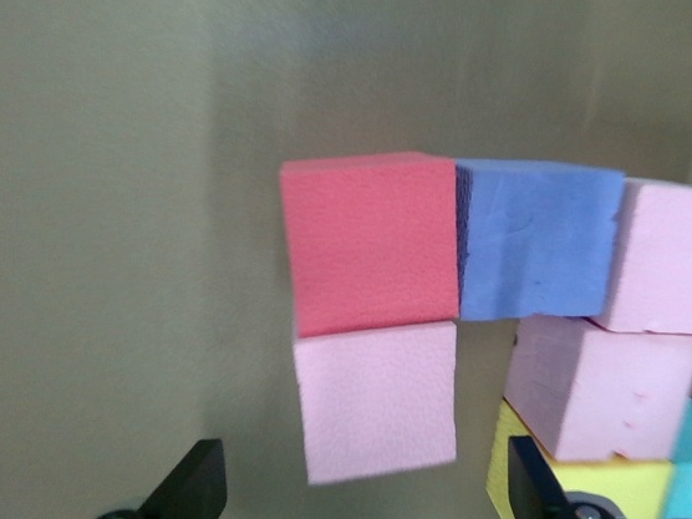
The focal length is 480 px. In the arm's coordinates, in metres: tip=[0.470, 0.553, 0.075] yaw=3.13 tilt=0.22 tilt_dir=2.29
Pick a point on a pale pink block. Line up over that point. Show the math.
Pale pink block: pixel (687, 239)
Going straight down, the gripper lands at: (363, 418)
Offset right in the picture ≈ 0.131 m
Offset up in the picture ≈ 0.059 m
Picture right, in the arm's axes = (cos(yaw), sin(yaw)) = (cos(3.13), sin(3.13)) = (-1.000, 0.012)
Picture up, in the arm's axes = (-sin(yaw), cos(yaw)) = (-0.012, -1.000)
Move = offset right × picture right + offset up × picture up = 0.131 × (-1.000, 0.012) + 0.059 × (-0.012, -1.000) = (-0.132, -0.057) m
New position = tip + move = (0.470, 0.553) + (-0.132, -0.057) = (0.338, 0.496) m
Length of the move = √((-0.132)² + (-0.057)²) = 0.144 m
Already lined up (within 0.02 m)? 0.144 ≥ 0.02, so no
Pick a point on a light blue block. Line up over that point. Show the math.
Light blue block: pixel (535, 220)
Going straight down, the gripper lands at: (363, 418)
Offset right in the picture ≈ 0.068 m
Offset up in the picture ≈ 0.069 m
Picture right, in the arm's axes = (cos(yaw), sin(yaw)) = (cos(3.13), sin(3.13)) = (-1.000, 0.012)
Picture up, in the arm's axes = (-sin(yaw), cos(yaw)) = (-0.012, -1.000)
Move = offset right × picture right + offset up × picture up = 0.068 × (-1.000, 0.012) + 0.069 × (-0.012, -1.000) = (-0.069, -0.068) m
New position = tip + move = (0.470, 0.553) + (-0.069, -0.068) = (0.401, 0.485) m
Length of the move = √((-0.069)² + (-0.068)²) = 0.097 m
Already lined up (within 0.02 m)? 0.097 ≥ 0.02, so no
